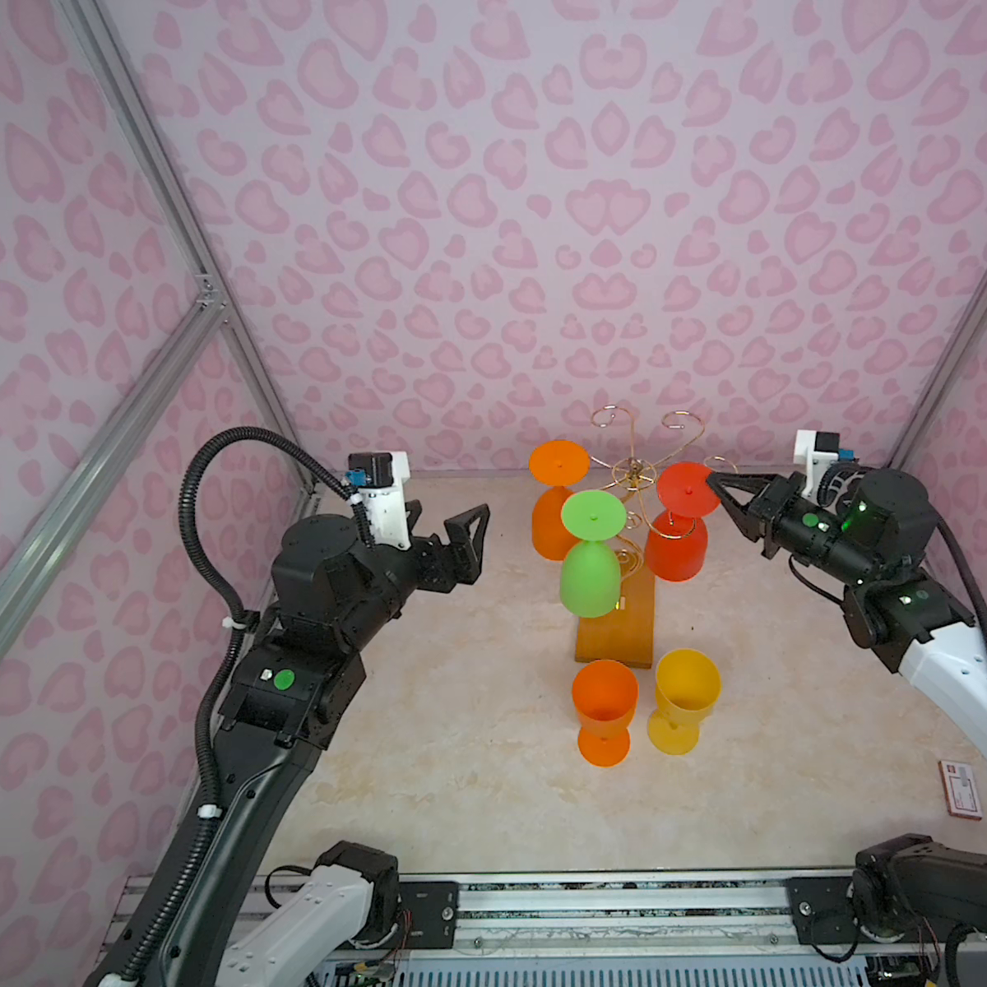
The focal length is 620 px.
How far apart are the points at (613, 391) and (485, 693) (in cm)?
57.3
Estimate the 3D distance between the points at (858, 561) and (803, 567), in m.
0.055
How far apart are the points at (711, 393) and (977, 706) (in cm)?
75.3
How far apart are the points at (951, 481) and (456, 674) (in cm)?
92.4
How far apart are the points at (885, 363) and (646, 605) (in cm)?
60.1
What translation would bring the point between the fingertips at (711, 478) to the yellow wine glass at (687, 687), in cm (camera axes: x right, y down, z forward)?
-0.5, 27.4, 12.5
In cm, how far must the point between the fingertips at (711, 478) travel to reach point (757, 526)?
9.3
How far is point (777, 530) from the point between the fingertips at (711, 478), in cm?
10.3
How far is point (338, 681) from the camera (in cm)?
47.1
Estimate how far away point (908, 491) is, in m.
0.551
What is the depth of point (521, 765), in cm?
86.6
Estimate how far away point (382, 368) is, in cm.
108.0
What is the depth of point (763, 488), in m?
0.673
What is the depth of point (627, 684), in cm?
77.5
